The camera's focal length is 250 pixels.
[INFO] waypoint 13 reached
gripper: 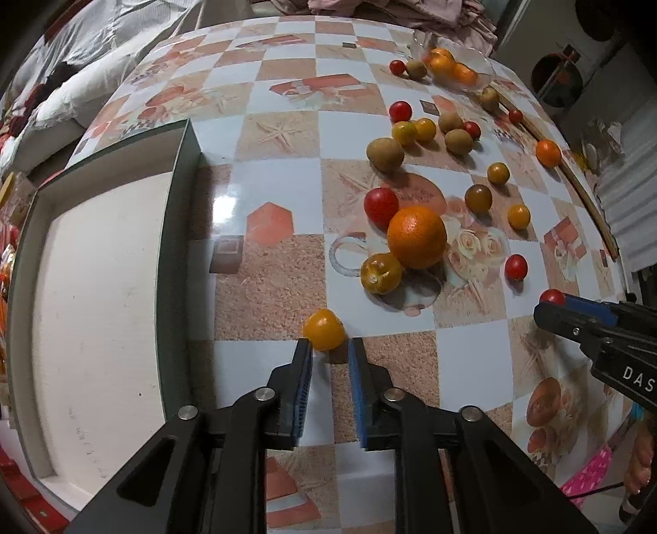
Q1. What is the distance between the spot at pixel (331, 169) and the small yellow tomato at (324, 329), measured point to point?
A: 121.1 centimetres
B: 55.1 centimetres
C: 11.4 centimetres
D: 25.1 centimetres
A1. C: 11.4 centimetres

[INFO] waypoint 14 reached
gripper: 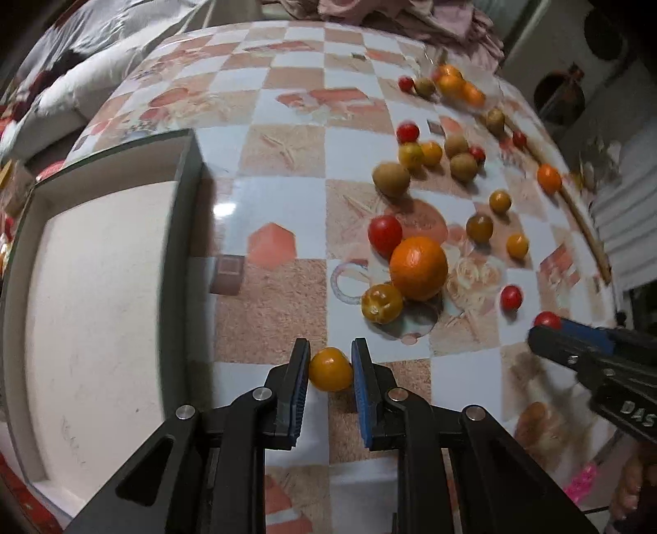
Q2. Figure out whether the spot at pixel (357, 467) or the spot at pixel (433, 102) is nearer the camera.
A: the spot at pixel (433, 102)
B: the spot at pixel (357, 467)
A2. B: the spot at pixel (357, 467)

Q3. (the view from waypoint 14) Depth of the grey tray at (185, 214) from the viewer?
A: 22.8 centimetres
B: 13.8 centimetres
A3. B: 13.8 centimetres

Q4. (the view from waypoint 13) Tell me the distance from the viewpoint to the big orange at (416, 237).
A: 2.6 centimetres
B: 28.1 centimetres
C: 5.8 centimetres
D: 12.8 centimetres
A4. D: 12.8 centimetres

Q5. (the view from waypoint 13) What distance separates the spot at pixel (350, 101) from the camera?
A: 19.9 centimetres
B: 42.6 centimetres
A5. A: 19.9 centimetres

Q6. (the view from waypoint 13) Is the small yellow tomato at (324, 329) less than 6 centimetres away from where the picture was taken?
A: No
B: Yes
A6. A: No

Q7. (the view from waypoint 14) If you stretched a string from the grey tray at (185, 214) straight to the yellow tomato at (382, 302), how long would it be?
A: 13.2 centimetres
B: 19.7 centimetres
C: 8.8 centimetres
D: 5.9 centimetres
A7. A: 13.2 centimetres

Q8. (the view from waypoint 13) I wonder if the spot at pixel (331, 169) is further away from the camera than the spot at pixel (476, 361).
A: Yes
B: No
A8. A: Yes

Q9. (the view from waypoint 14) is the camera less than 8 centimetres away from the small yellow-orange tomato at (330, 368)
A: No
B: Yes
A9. A: No

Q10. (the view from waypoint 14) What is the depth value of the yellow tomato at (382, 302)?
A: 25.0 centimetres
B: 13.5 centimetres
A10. B: 13.5 centimetres

